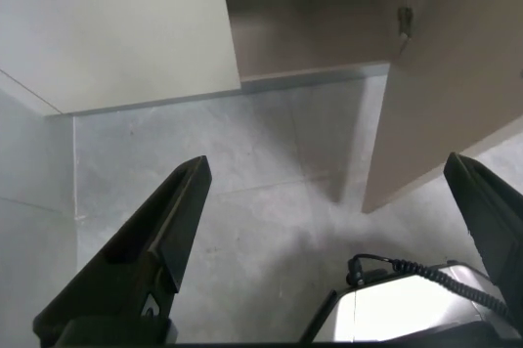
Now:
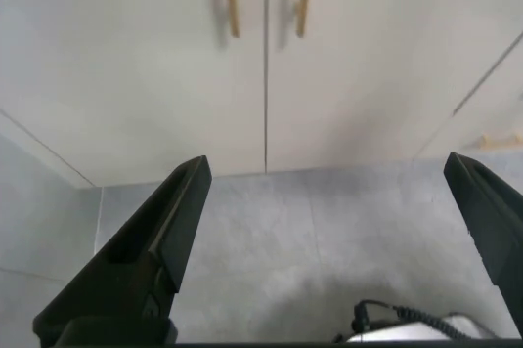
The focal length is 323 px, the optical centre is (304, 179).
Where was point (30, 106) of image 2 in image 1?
out of view
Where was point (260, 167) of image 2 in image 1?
[234, 86]
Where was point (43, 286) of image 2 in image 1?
[22, 212]
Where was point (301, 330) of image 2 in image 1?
[290, 245]
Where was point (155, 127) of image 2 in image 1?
[106, 33]
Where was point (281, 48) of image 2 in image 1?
out of view
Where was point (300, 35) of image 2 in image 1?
out of view
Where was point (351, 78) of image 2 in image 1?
out of view
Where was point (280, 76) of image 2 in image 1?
out of view
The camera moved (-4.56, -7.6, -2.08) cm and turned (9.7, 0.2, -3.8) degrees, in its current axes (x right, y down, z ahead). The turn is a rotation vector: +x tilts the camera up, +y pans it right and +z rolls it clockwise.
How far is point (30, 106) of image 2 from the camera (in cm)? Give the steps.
Match in image 1: out of view, so can't triangulate
Estimated depth ~ 49.1 cm
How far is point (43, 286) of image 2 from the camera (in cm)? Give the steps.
Match in image 1: (22, 212)
Lens distortion: small
Without the rotation = (22, 212) rotated by (-9.7, -0.2, 3.8) degrees = (9, 249)
Shift in y = 249 - 286 = -37 px
Pixels from centre = 249 - 179 = 70 px
Depth = (focal length * move down - pixels from centre * move ahead) / shift = (323 * (-7.6) - 70 * (-2.08)) / (-37) = (-2454.8 - (-145.6)) / (-37) = -2309.2 / (-37) = 62.4 cm
